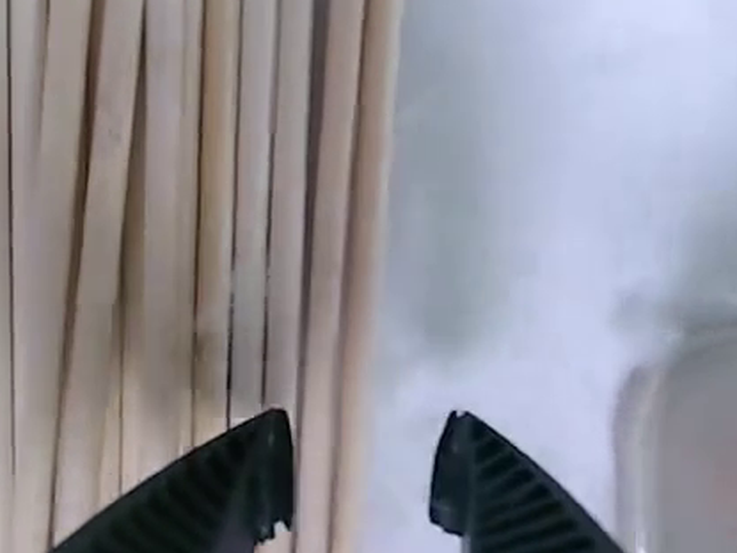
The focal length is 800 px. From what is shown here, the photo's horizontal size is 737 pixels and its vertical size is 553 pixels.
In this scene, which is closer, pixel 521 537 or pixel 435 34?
pixel 521 537

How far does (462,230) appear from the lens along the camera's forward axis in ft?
0.482

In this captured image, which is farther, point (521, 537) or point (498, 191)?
point (498, 191)

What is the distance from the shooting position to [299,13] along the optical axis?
0.437 ft

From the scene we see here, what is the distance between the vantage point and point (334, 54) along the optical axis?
135 millimetres

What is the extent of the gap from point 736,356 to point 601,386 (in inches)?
1.02

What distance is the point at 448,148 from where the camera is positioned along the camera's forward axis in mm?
144

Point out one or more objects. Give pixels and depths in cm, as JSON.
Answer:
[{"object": "white table", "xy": [597, 89], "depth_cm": 14.9}, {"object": "wooden chopsticks", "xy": [61, 233], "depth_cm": 13.0}]

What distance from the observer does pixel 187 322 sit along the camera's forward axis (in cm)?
13.7

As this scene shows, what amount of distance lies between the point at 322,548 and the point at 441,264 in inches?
2.31

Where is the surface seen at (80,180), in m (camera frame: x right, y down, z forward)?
(-0.047, -0.016, 0.130)

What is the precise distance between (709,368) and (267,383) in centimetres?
8.5

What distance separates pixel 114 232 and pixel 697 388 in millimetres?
111

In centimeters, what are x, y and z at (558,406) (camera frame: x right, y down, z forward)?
(3.7, 2.5, 15.7)

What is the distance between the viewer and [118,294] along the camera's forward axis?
5.31 inches

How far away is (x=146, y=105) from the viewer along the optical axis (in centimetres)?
13.0

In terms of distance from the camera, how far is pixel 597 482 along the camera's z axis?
0.161m
